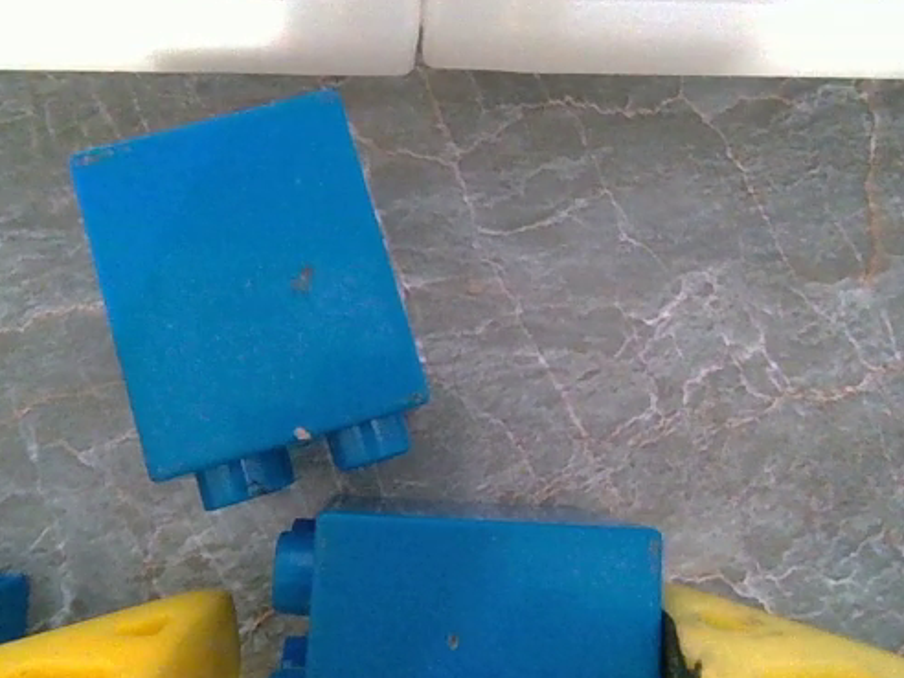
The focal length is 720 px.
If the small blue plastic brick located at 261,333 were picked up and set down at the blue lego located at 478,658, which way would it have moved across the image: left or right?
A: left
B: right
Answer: B
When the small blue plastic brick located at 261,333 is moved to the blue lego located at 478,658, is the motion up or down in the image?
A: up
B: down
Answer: B
